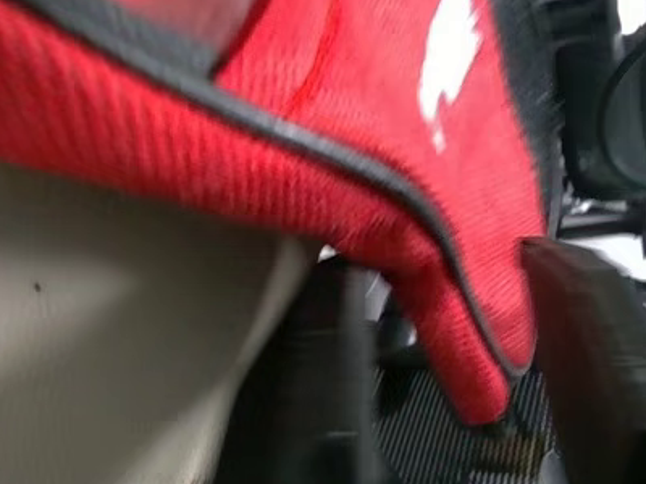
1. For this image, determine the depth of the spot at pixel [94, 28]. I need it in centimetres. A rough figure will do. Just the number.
6
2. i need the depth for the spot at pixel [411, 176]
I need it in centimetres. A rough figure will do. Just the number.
8
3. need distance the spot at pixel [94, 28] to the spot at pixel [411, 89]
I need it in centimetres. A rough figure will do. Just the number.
5
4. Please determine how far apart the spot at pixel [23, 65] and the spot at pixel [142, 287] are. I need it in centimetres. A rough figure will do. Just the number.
4
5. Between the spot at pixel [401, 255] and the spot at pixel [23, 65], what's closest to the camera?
spot at pixel [23, 65]
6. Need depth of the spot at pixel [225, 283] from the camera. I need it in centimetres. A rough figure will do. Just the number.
10
